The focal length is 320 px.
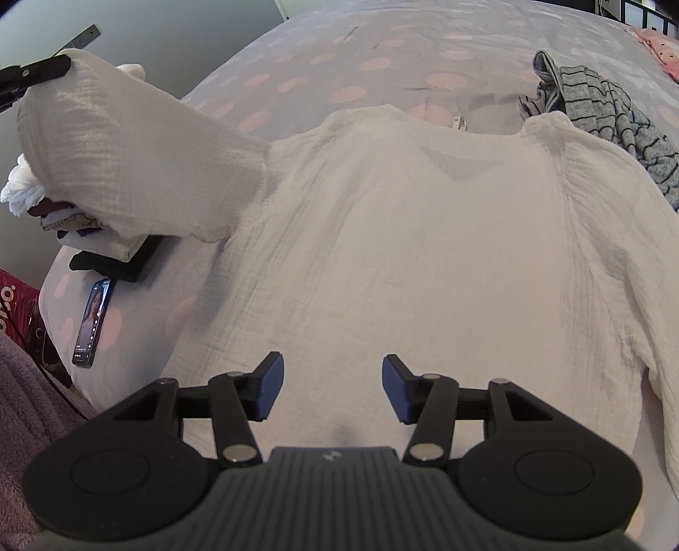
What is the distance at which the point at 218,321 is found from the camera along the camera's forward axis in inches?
13.26

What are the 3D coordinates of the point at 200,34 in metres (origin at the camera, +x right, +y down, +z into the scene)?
(-0.888, -1.663, 1.473)

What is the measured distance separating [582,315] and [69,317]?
2.573 feet

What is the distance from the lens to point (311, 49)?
0.726 metres

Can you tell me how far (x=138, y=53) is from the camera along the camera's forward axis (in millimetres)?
1197

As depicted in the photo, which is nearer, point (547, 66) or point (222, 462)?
point (222, 462)

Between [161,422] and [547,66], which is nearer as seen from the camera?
[161,422]

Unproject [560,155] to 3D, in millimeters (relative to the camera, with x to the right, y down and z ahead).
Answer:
(251, -145, 266)

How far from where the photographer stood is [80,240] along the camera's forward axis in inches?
14.98

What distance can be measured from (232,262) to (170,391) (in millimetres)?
311

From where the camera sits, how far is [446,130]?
37.9 centimetres

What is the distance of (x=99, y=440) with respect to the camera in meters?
0.049

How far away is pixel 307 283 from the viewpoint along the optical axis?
32.2 centimetres

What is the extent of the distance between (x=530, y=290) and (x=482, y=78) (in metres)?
0.424

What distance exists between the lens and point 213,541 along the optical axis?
1.32 inches

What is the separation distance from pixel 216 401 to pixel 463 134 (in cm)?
42.3

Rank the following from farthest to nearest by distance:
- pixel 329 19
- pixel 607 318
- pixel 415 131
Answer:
pixel 329 19 → pixel 415 131 → pixel 607 318
